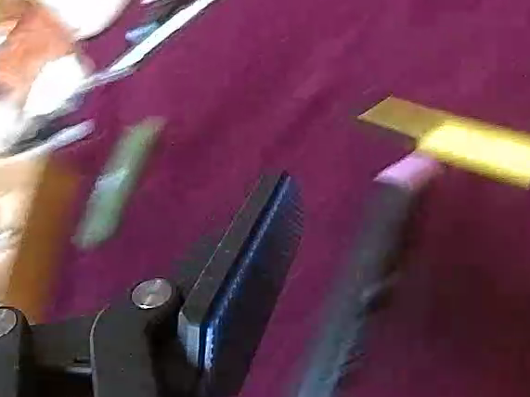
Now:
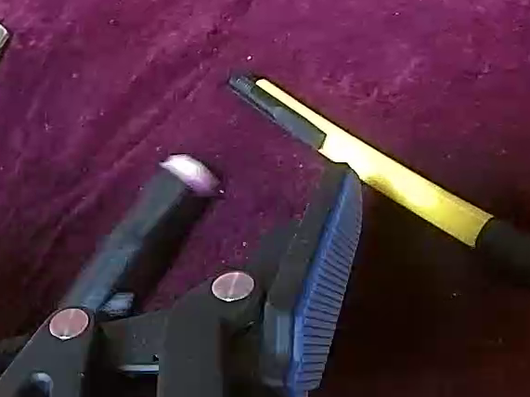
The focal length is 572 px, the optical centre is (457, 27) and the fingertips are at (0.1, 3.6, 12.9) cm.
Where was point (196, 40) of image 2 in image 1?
[315, 95]
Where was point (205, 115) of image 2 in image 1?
[346, 148]
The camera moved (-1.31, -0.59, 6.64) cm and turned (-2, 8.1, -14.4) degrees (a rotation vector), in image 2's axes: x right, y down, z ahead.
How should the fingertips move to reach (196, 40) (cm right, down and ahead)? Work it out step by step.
In image 1: (315, 95)
Lens distortion: too large to triangulate
Depth: about 22.4 cm
Right of the camera: about -11.1 cm
Down from the camera: about 0.5 cm
From the fingertips = (right, down, depth) - fingertips = (-11.1, 0.5, 22.4) - (0.1, 3.6, 12.9) = (-11.2, -3.1, 9.5) cm
Would the fingertips close on that exact spot? no
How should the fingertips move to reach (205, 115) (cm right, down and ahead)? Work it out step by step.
In image 1: (346, 148)
Lens distortion: too large to triangulate
Depth: about 19.9 cm
Right of the camera: about -9.5 cm
Down from the camera: about 3.3 cm
From the fingertips = (right, down, depth) - fingertips = (-9.5, 3.3, 19.9) - (0.1, 3.6, 12.9) = (-9.6, -0.3, 7.0) cm
Would the fingertips close on that exact spot? no
